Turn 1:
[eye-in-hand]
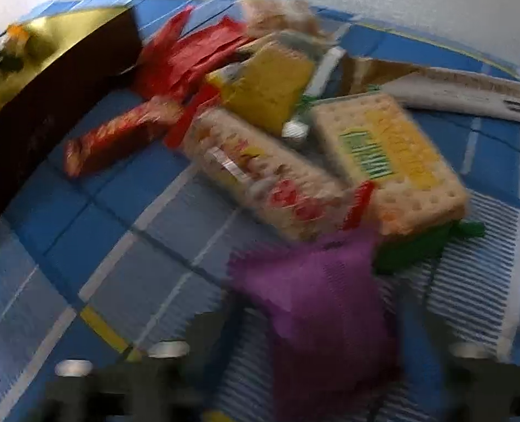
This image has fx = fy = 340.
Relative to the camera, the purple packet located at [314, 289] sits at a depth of 4 inches.
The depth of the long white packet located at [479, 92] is 7 inches.
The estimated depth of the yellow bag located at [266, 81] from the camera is 7 inches.
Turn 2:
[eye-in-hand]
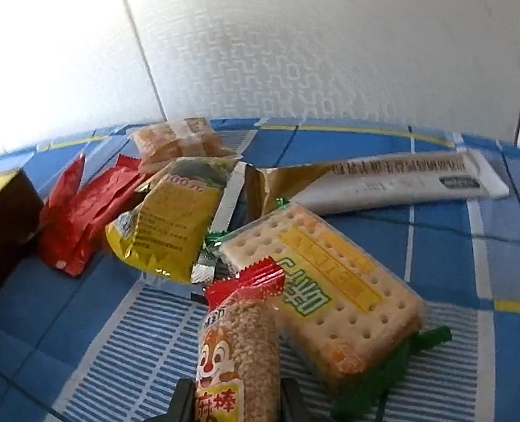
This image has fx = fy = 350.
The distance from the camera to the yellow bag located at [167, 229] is 7 inches.
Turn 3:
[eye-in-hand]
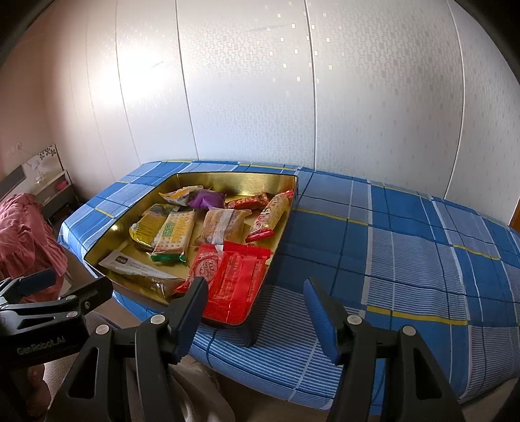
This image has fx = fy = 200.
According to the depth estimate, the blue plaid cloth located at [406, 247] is 10 inches from the camera.
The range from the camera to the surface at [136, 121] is 25 inches.
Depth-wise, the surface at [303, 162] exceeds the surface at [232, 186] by 5 inches.
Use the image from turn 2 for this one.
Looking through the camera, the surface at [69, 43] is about 15 inches away.
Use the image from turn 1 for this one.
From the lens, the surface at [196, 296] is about 5 inches away.
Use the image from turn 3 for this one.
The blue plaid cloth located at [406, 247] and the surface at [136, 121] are 38 inches apart.
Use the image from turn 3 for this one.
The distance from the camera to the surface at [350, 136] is 17 inches.
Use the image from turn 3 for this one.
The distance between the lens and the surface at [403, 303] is 7 inches.
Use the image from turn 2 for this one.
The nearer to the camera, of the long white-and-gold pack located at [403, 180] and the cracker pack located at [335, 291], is the cracker pack.
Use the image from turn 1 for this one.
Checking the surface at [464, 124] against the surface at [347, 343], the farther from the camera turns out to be the surface at [464, 124].
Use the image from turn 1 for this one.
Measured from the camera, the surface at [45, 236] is 6 inches away.
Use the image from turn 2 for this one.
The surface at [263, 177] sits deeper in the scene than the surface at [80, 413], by 4 inches.
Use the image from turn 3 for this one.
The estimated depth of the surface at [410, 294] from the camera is 8 inches.
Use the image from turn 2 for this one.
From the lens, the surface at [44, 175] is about 15 inches away.
